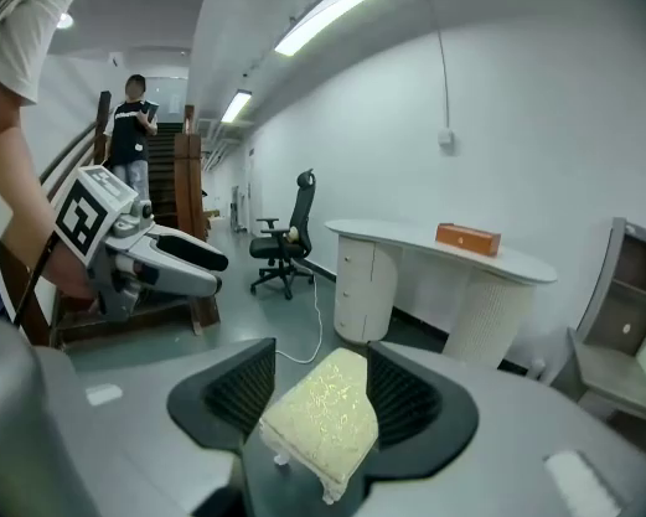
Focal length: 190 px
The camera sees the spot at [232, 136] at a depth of 12 feet.
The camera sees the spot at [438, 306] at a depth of 4 feet.
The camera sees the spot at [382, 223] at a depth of 4 feet.
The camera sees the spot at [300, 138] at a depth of 7 feet.
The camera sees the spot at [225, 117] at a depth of 8 feet.
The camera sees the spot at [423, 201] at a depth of 4 feet.
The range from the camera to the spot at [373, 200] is 5 feet.
